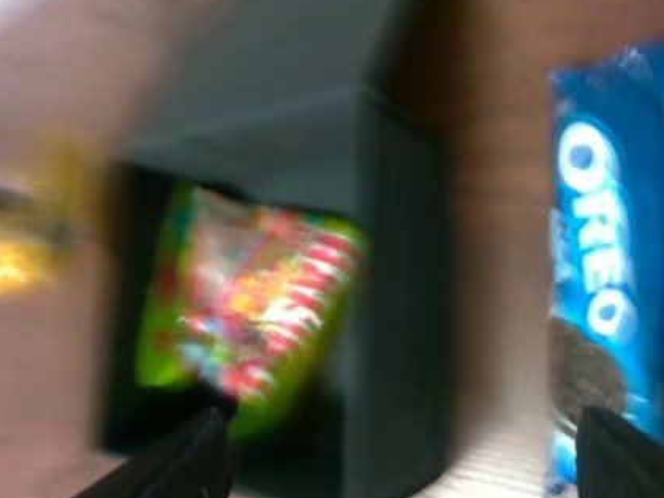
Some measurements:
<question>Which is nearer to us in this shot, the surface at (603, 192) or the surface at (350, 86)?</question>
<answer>The surface at (603, 192).</answer>
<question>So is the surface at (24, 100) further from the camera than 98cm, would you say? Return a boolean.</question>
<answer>False</answer>
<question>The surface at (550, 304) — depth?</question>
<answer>23.2cm.</answer>
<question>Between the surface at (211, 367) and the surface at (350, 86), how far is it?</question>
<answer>19.6cm.</answer>
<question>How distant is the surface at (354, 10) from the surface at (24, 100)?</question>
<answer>50.2cm.</answer>
